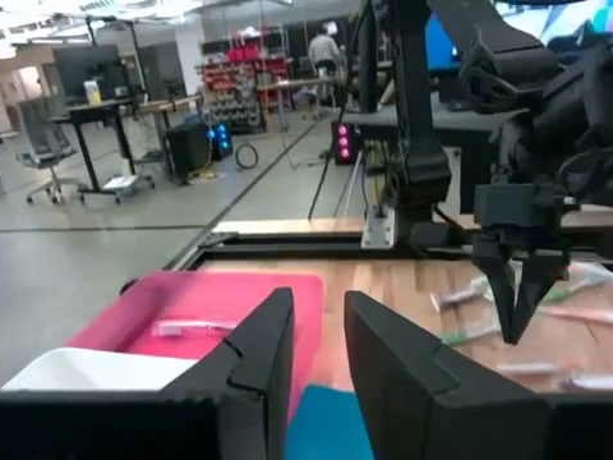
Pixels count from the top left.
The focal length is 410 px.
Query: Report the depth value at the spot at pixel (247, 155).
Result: 5.084 metres
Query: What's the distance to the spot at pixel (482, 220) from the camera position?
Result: 0.345 metres
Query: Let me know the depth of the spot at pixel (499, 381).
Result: 0.064 metres
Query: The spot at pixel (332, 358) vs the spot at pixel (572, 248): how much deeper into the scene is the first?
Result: 0.111 metres
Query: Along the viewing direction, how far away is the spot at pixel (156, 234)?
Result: 3.173 metres
